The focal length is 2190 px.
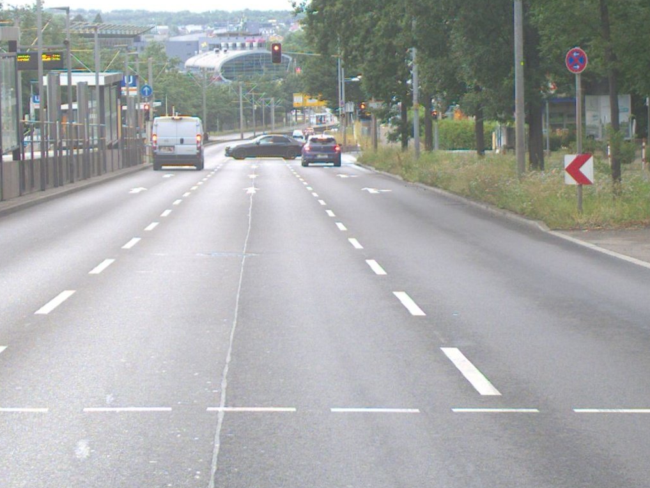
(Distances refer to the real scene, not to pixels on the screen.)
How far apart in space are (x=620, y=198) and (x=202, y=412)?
26.1 m

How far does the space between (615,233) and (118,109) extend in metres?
41.5

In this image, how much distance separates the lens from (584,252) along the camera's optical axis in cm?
2957

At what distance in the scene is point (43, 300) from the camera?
68.5 ft

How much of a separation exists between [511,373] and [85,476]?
5289 mm

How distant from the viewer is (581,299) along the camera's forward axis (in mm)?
21397

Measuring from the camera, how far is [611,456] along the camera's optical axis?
11.1 metres

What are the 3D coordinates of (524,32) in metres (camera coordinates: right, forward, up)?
(4.51, 49.40, 4.73)

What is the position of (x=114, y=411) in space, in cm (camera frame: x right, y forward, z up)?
(-120, 1246, -94)

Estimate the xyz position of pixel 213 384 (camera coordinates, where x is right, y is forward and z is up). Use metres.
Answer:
(-0.72, 14.17, -0.90)

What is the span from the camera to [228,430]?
1179 centimetres

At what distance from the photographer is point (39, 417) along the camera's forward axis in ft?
39.9

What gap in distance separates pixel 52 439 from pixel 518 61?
38189mm

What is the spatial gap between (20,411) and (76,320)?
243 inches

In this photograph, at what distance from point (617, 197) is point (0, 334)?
21806 mm

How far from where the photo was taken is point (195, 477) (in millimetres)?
10098

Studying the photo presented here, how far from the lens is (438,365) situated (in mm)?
15140

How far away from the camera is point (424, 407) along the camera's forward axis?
12.8 metres
